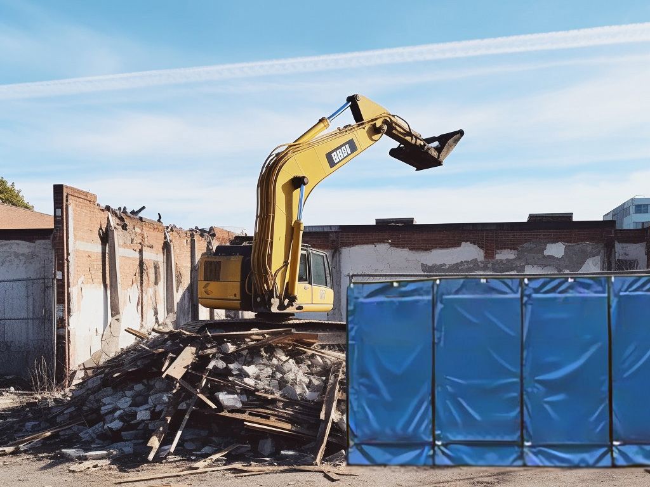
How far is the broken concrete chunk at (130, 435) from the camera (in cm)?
1061.7
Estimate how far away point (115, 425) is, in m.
10.758
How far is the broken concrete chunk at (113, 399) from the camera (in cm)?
1164.8
